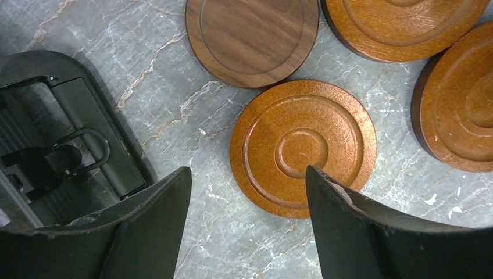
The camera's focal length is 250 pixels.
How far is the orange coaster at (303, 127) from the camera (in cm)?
18.4
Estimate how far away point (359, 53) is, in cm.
17.3
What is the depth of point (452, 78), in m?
0.17
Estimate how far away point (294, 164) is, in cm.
19.5
